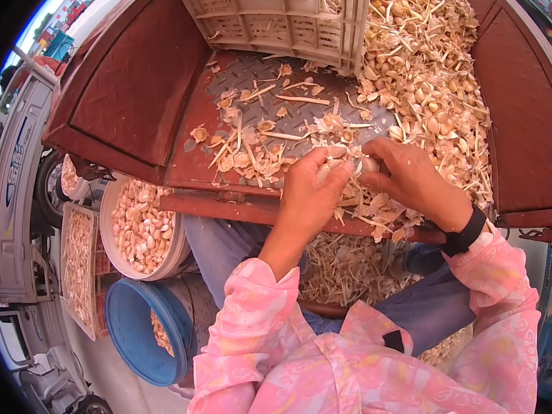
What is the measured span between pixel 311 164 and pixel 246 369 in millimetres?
247

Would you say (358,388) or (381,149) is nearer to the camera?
(358,388)

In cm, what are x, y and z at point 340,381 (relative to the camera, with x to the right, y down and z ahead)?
(6.5, 19.2, 17.3)

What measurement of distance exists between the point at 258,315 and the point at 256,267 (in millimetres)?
59

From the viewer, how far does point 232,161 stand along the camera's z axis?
1.072ft

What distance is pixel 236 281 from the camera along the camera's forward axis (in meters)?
0.231

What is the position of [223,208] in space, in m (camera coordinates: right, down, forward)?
(-0.079, 0.002, 0.324)

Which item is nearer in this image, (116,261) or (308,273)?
(116,261)

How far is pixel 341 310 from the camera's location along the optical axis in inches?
17.29

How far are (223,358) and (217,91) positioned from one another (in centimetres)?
42.2

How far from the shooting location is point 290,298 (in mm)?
235

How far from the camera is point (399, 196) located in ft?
0.743

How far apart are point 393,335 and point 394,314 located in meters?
0.039

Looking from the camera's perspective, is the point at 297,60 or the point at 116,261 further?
the point at 116,261

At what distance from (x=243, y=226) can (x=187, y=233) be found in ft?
0.347

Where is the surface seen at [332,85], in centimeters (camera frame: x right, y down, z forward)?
(9.5, -21.7, 33.4)

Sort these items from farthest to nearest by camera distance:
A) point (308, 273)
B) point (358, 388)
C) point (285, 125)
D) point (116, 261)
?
point (308, 273), point (116, 261), point (285, 125), point (358, 388)

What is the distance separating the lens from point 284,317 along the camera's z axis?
0.835ft

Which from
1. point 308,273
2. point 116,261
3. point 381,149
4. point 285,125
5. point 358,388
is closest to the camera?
point 358,388

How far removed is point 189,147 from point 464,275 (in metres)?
0.470

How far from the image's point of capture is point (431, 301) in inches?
10.27

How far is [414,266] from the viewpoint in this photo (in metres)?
0.488

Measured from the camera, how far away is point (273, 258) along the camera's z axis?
0.213 m
